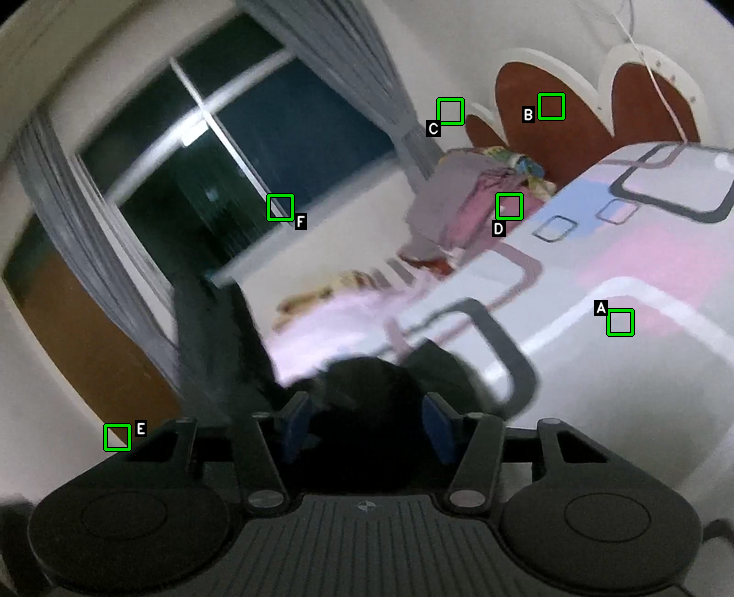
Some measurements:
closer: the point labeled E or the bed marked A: the bed marked A
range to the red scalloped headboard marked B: 2.9 feet
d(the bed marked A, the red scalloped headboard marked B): 3.4 feet
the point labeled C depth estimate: 5.3 feet
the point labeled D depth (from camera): 3.9 feet
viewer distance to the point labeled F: 5.8 feet
